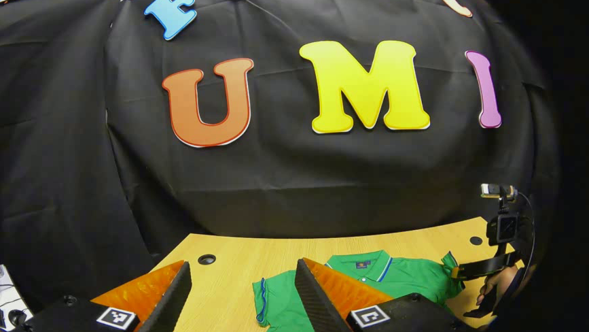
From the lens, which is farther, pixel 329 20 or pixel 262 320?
pixel 329 20

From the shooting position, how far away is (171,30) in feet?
1.90

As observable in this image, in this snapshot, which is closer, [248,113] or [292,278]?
[292,278]

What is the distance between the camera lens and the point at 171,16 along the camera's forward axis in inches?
22.24

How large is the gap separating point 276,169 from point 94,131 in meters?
0.64

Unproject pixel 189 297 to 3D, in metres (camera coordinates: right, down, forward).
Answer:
(-0.212, 0.329, 0.351)

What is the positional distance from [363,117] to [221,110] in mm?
410

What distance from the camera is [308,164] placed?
60.0 centimetres

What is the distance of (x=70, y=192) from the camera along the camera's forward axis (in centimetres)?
40.0

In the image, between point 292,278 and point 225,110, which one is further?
point 225,110

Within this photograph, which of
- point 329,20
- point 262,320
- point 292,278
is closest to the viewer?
point 262,320

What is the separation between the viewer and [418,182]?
572 mm

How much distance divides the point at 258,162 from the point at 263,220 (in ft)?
0.67

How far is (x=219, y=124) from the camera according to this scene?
0.61 meters

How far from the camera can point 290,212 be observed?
2.054ft

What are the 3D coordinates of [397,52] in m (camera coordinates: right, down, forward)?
(0.333, -0.381, 0.523)

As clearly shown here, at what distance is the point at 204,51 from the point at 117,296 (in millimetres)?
766

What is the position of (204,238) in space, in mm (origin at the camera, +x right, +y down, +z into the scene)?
(-279, 265, 615)

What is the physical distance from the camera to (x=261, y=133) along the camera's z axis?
0.60 meters

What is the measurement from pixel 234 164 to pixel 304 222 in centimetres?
28.7

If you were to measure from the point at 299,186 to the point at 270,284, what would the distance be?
0.31 metres

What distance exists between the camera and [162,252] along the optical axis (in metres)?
0.69

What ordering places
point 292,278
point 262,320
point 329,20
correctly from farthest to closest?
point 329,20 > point 292,278 > point 262,320
